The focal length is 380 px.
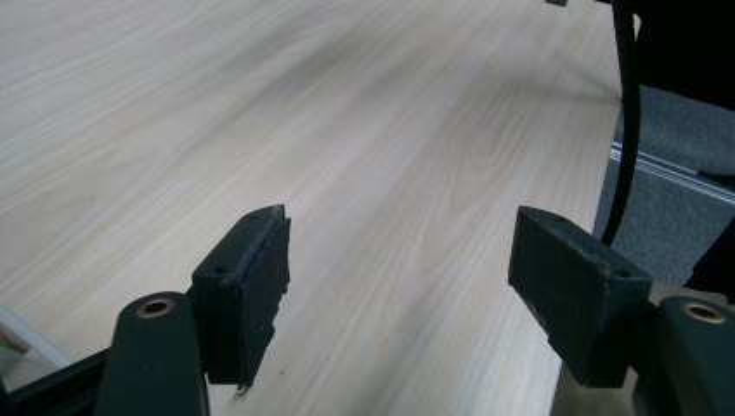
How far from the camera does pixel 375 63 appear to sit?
11.69 inches

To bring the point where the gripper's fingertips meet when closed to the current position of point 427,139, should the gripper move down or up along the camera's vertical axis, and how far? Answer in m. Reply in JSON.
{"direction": "up", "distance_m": 0.052}

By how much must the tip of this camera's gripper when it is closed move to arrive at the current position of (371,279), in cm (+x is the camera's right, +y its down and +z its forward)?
(-0.8, 2.6, 6.5)

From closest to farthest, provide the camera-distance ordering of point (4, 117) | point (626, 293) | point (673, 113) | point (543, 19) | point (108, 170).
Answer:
1. point (626, 293)
2. point (108, 170)
3. point (4, 117)
4. point (543, 19)
5. point (673, 113)

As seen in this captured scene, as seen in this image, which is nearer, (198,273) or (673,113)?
(198,273)

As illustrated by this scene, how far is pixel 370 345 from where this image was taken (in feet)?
0.521

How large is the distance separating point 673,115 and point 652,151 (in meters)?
0.267

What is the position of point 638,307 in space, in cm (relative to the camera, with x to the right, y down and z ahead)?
(4.9, 1.8, 6.8)

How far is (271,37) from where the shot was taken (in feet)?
1.029

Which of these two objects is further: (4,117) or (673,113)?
(673,113)

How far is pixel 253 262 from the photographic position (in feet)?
0.249

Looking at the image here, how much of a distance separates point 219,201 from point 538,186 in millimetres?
182

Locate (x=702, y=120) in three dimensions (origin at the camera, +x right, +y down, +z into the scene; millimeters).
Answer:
(1206, -316, 1344)

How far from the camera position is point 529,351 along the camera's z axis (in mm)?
161

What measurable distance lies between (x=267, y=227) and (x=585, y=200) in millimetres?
197

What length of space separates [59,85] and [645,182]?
1368 millimetres

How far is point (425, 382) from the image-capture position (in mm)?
151

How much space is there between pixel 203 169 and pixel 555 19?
1.166 feet

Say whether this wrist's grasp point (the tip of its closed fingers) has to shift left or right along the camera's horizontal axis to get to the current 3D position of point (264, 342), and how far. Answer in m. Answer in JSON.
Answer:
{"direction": "left", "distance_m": 0.032}

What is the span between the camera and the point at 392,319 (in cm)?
16.7

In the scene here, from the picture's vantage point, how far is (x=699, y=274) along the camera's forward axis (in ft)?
1.180

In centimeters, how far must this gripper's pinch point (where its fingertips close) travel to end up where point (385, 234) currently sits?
8.1

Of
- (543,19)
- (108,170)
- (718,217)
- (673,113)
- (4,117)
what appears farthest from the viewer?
(673,113)

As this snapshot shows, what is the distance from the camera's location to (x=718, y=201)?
3.600 ft

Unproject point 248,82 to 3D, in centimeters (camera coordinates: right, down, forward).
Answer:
(-8.6, -9.1, 27.1)

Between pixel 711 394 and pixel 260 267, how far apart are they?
74mm

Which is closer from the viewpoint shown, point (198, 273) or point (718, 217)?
point (198, 273)
